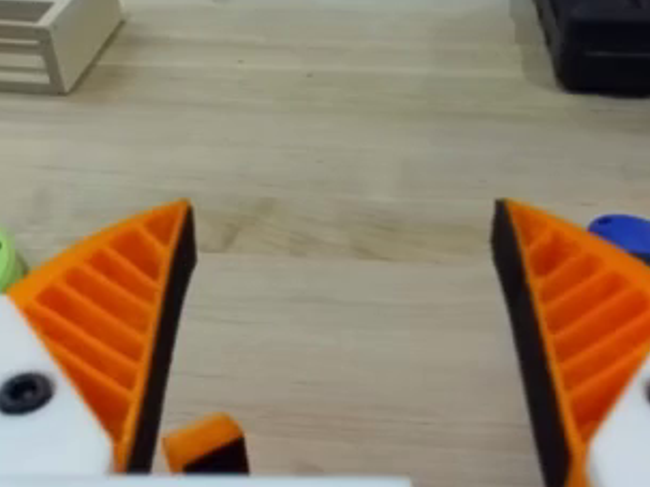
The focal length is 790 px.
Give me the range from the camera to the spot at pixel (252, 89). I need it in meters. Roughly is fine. Estimated at 0.52 meters.
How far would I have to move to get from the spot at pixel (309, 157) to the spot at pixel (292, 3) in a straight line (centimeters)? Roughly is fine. Roughly 21 centimeters in a straight line.
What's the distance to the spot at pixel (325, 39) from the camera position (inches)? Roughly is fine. Estimated at 23 inches.
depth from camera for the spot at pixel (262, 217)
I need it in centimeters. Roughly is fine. That's 43 centimeters.
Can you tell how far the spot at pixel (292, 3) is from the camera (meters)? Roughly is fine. It's about 0.62 meters away.
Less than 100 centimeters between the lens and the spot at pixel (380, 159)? Yes
